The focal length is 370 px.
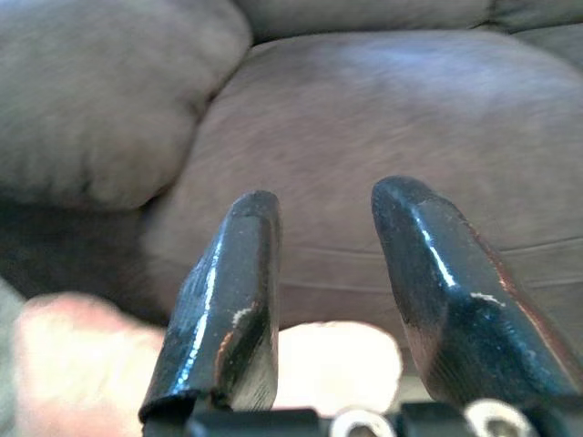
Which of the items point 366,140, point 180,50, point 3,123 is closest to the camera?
point 3,123

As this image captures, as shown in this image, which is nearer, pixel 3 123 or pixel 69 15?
pixel 3 123

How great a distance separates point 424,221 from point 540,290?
0.34 metres

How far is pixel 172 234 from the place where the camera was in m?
0.34

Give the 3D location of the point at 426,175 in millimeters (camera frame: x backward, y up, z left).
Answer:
(-334, 32, -126)

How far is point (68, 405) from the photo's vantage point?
13.67 inches

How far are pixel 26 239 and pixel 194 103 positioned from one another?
0.722ft

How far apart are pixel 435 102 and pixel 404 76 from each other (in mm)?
65

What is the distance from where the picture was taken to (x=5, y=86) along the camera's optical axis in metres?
0.26

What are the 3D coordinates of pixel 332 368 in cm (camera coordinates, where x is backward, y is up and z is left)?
(-34.3, -15.0, -4.1)

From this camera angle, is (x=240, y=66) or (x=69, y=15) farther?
(x=240, y=66)

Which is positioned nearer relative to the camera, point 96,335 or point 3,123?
point 3,123

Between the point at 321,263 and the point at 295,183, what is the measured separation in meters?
0.08

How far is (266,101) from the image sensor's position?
0.42 meters

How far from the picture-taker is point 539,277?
12.85 inches

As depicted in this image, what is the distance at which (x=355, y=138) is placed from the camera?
0.36m

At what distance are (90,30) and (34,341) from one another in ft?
1.03

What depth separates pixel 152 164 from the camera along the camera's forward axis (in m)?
0.32

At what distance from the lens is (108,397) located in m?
0.34

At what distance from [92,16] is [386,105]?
30.5 centimetres

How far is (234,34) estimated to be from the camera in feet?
1.95

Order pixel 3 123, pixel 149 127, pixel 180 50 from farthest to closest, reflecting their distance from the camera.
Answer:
1. pixel 180 50
2. pixel 149 127
3. pixel 3 123

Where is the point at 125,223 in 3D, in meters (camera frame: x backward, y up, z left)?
(-0.352, -0.013, 0.159)
